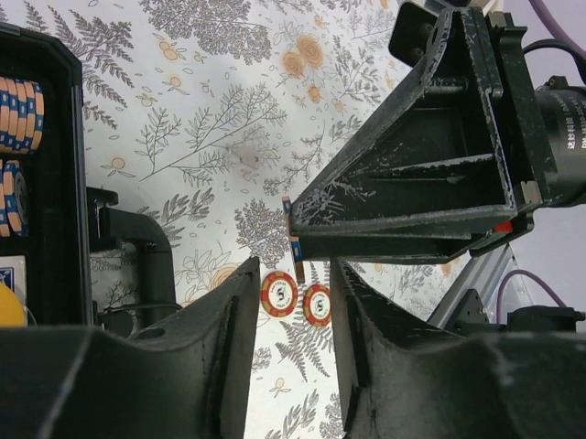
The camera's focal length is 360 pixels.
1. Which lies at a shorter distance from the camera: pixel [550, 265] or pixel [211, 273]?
Comparing pixel [550, 265] with pixel [211, 273], the nearer to the camera is pixel [211, 273].
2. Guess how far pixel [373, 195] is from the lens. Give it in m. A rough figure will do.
From the viewpoint of this photo, pixel [373, 195] is 0.14 meters away.
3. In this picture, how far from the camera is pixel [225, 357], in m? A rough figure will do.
The estimated depth of pixel [225, 357] from the camera is 0.07 meters.
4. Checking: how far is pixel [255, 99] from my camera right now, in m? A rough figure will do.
The range from the camera to pixel [255, 99] is 0.34 meters.
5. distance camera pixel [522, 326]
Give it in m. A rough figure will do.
The depth of pixel [522, 326] is 0.40 meters.
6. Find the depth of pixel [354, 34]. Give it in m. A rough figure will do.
The scene depth at pixel [354, 34] is 0.48 meters.
